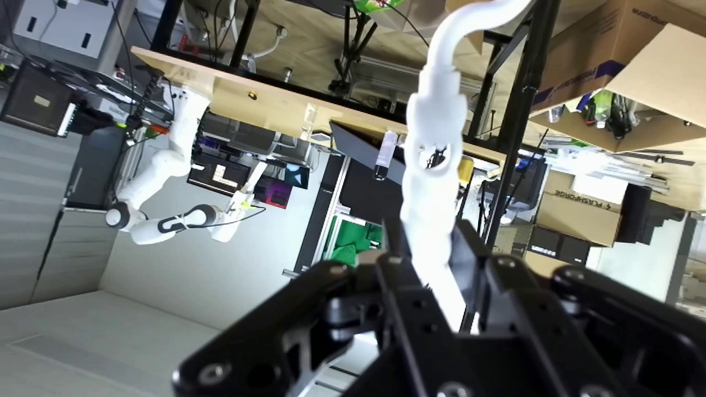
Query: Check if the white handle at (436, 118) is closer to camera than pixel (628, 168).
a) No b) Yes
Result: b) Yes
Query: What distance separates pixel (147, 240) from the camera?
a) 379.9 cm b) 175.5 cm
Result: b) 175.5 cm
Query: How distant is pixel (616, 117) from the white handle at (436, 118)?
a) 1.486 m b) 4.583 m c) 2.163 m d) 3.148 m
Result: c) 2.163 m
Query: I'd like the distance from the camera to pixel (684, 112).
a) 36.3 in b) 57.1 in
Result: b) 57.1 in
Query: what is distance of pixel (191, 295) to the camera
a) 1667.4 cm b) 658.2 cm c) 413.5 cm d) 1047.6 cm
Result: c) 413.5 cm
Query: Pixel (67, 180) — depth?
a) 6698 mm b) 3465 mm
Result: b) 3465 mm
